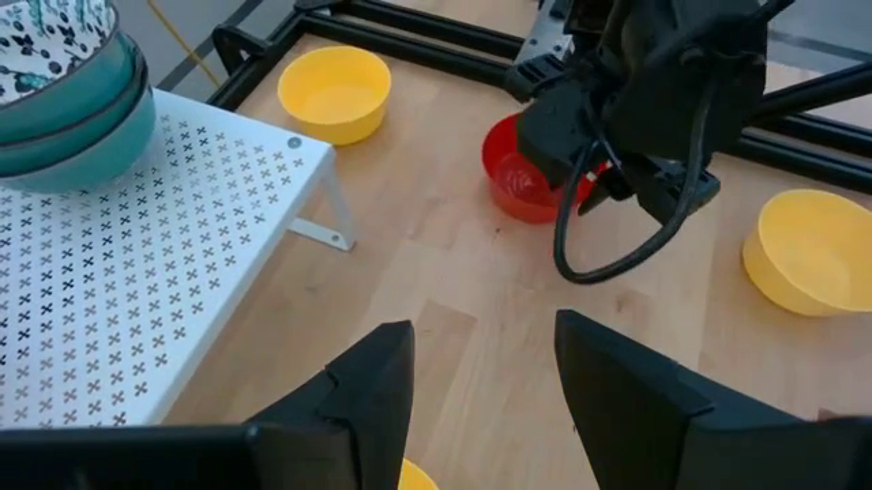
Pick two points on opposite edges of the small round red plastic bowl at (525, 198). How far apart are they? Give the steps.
Physical size ≈ 10.6 cm
Edge pixels: (490, 131), (542, 222)
Size in pixels = sqrt((542 - 490)^2 + (222 - 131)^2) = 105 px
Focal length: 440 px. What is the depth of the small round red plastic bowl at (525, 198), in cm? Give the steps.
Distance from the camera = focal length * physical size / size in pixels = 440 * 10.6 / 105 = 44.4 cm
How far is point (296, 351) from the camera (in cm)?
37.7
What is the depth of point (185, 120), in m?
0.318
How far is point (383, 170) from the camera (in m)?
0.473
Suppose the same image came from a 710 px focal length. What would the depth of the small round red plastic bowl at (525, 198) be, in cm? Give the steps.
Distance from the camera = focal length * physical size / size in pixels = 710 * 10.6 / 105 = 71.7 cm
